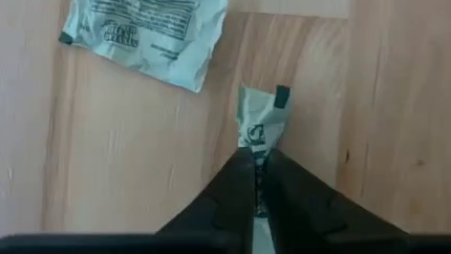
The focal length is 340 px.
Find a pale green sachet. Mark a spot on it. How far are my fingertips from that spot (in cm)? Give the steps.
Where the fingertips would meet: at (259, 163), depth ≈ 11.0 cm
Pale green sachet: at (147, 27), depth ≈ 11.3 cm
Ahead = object depth − fingertip depth = 11.3 − 11.0 = 0.3 cm
Right of the fingertips ≈ -3.7 cm
Down from the fingertips ≈ -4.4 cm
Distance = √(ahead² + right² + down²) = √(0.3² + (-3.7)² + (-4.4)²) = 5.8 cm
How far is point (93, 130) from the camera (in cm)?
11.8
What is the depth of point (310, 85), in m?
0.11
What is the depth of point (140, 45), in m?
0.11
